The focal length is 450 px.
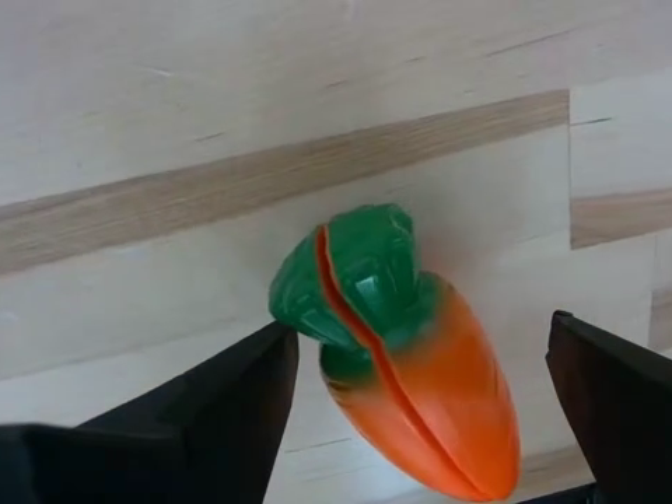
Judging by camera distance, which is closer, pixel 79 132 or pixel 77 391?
pixel 79 132

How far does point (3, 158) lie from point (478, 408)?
0.117 metres

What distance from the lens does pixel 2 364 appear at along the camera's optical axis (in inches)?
5.00

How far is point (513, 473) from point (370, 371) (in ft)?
0.135

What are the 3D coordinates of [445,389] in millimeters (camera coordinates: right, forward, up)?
(23, 92, -28)

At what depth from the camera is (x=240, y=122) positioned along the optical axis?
0.105m

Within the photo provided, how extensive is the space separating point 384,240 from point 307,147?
30mm

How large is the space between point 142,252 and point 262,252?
2.9 centimetres

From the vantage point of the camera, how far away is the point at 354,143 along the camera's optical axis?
0.353ft

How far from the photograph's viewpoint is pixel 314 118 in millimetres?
105

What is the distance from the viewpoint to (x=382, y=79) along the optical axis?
0.102 metres

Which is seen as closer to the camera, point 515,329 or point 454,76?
point 454,76

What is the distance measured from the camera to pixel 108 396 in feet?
0.436

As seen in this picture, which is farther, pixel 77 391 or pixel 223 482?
pixel 77 391

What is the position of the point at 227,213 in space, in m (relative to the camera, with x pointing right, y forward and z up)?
(-0.026, 0.113, 0.009)

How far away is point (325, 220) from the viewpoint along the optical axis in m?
0.115

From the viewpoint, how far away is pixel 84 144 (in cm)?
10.6
